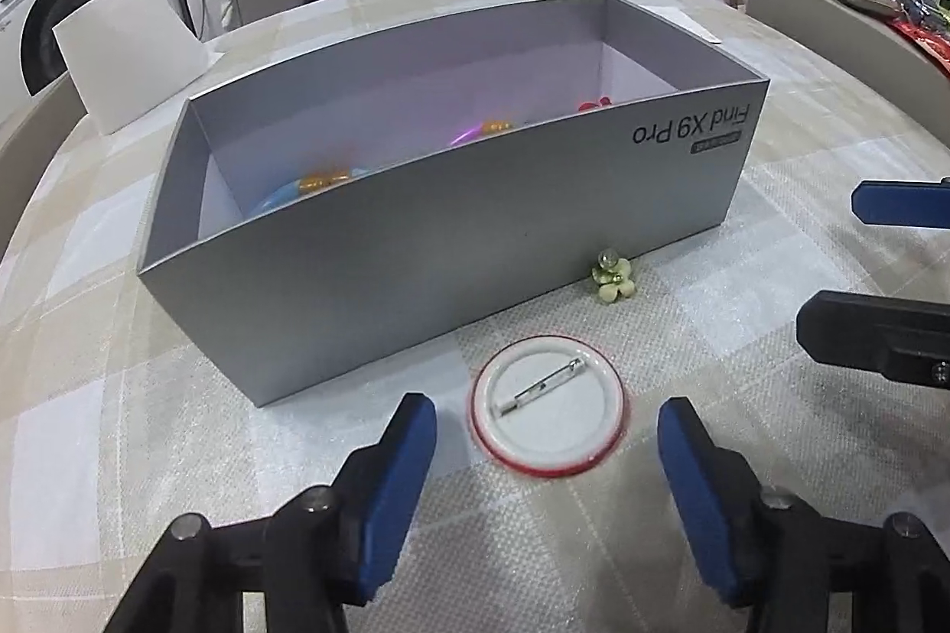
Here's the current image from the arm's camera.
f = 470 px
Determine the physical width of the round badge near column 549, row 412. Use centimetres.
4.3
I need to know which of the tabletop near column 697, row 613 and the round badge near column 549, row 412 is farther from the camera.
round badge
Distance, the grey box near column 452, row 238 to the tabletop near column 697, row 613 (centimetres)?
11.1
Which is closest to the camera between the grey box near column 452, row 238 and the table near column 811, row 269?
grey box
